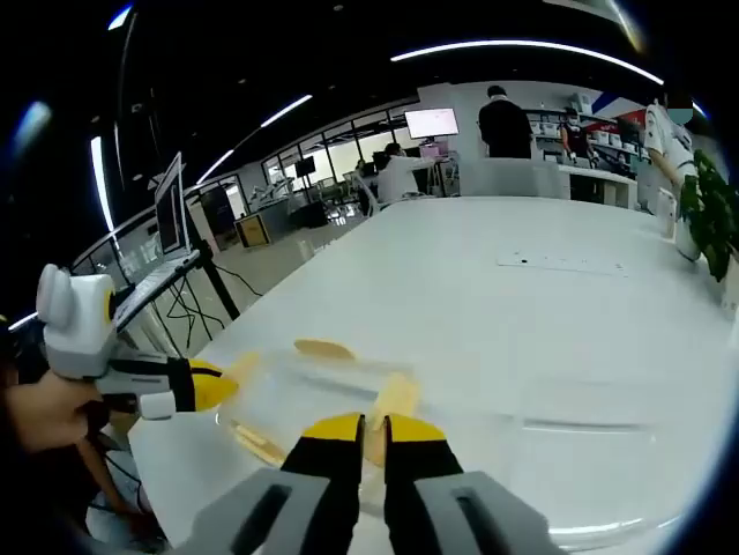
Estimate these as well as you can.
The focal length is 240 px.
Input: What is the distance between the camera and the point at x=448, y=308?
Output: I'd estimate 30.9 cm.
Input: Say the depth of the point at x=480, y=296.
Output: It's 31.3 cm away.
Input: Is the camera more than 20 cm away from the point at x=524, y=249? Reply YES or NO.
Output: YES
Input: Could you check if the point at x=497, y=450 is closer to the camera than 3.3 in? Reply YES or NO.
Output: NO
